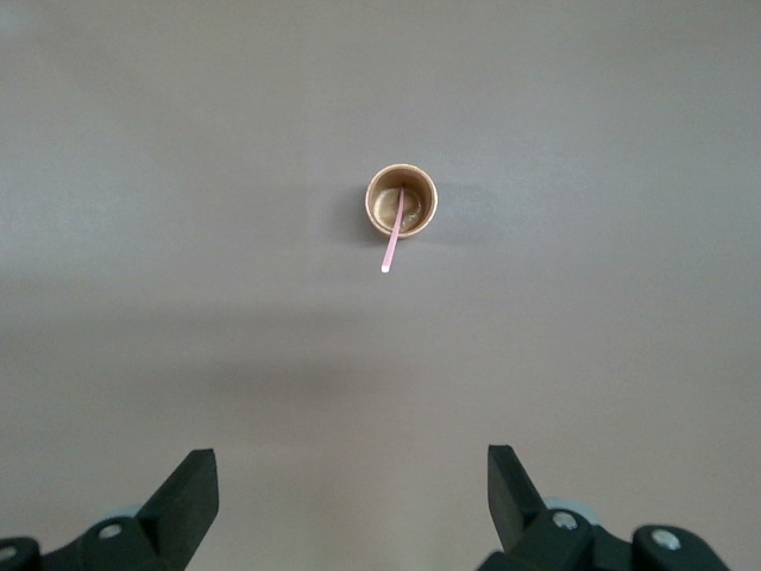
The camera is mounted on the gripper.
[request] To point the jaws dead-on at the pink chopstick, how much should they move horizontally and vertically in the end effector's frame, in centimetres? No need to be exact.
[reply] Right: 3 cm, up: 9 cm.
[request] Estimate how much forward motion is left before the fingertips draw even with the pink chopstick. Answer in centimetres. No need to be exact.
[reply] Approximately 43 cm.
